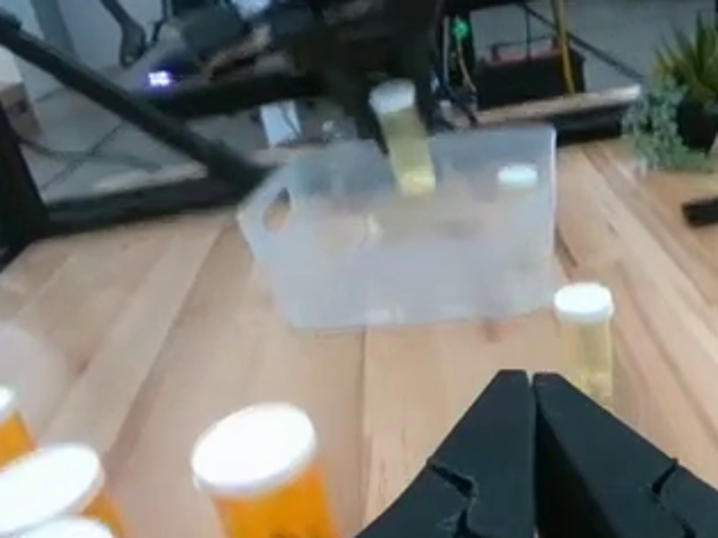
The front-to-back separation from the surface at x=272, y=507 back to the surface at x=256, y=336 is 22.6 cm.
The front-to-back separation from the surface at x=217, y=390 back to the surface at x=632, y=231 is 7.1 cm.
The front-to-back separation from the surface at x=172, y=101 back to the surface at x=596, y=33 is 327.9 cm.
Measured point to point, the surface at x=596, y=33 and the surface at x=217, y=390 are 444.1 cm apart.
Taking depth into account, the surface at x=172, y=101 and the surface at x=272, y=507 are 87.2 cm apart.
